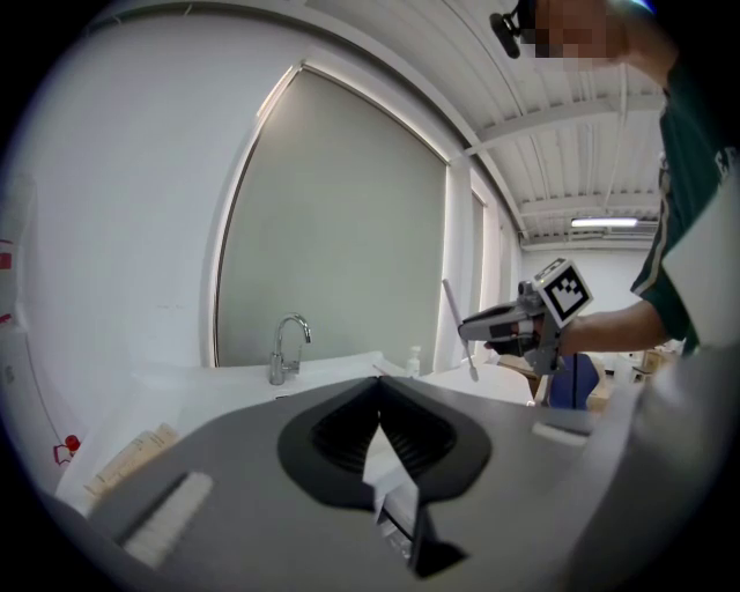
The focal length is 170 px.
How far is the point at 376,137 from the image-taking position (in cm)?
95.2

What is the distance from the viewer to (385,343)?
3.558 ft

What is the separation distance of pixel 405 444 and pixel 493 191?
2.866m

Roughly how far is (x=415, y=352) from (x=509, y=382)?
117.1 centimetres

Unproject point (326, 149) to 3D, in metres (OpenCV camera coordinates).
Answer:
(-0.242, -0.783, 0.767)

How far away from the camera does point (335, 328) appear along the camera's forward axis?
0.866m

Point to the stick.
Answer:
(450, 298)

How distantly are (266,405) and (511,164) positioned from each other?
2.899 metres

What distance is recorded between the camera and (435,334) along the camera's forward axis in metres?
1.461

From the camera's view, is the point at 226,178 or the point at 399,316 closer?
the point at 226,178

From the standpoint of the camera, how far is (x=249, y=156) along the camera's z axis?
0.561m

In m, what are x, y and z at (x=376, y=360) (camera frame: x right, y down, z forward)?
(0.024, 0.329, 0.838)

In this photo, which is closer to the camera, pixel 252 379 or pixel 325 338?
pixel 252 379

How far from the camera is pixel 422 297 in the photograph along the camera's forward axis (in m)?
1.305

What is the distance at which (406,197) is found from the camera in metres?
1.143

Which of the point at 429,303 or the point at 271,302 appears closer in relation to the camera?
the point at 271,302

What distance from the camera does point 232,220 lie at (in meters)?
0.566

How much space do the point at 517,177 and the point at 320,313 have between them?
9.815 feet
